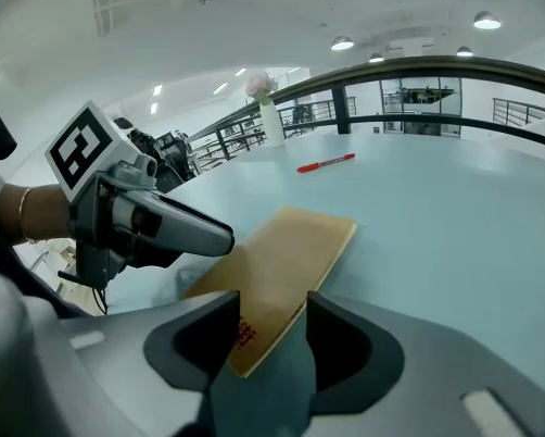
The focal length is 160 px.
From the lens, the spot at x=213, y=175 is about 23.2 inches away.
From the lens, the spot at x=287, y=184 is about 12.9 inches away.
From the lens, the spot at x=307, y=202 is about 9.8 inches away.
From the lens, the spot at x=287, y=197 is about 11.1 inches away.
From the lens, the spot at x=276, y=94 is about 33.3 inches away.
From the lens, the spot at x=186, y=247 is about 5.3 inches away.
